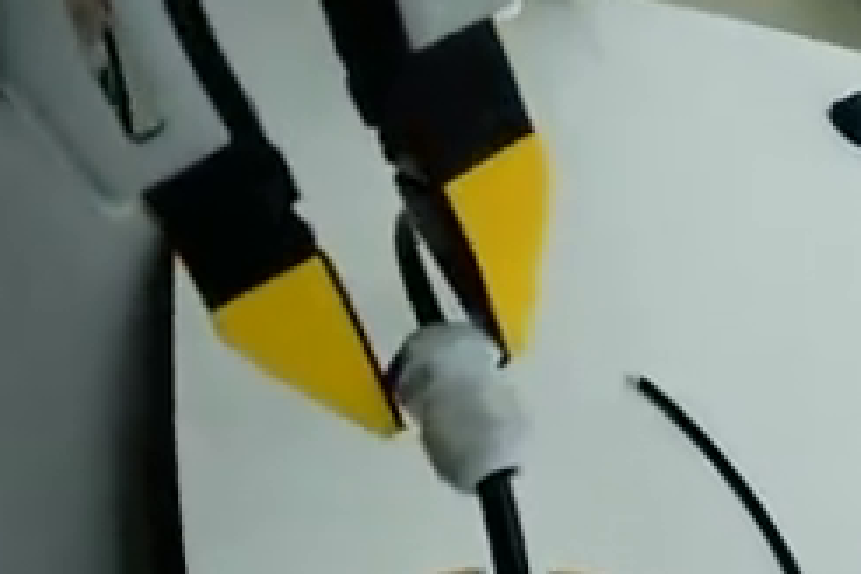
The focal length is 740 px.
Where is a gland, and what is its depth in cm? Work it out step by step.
Pixel: (453, 397)
Endpoints: (415, 430), (505, 376)
Span in the image = √((505 - 415)² + (430 - 376)²) = 105 px
True span ≈ 1.9 cm
Depth = focal length · true span / span in the image = 740 · 1.9 / 105 = 13.4 cm
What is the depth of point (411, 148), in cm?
12.2
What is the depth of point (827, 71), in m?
0.735
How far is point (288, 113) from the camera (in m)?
0.422
